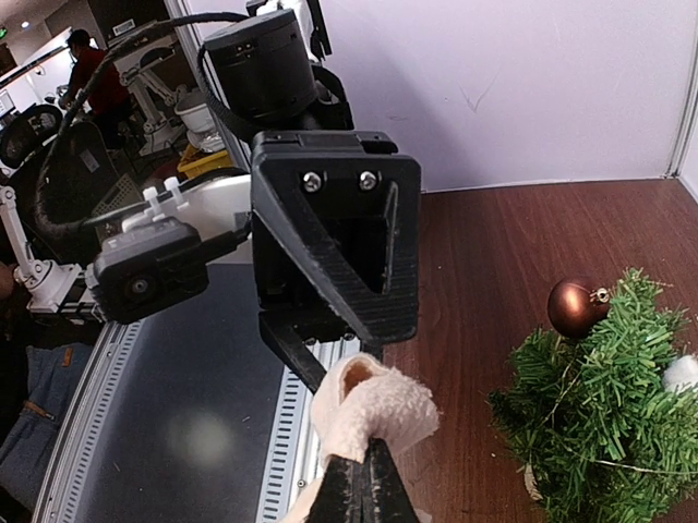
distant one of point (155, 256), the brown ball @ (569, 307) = brown ball @ (569, 307)
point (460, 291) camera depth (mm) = 553
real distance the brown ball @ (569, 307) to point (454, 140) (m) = 0.552
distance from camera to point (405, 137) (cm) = 70.9
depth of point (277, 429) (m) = 0.456
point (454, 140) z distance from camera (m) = 0.703
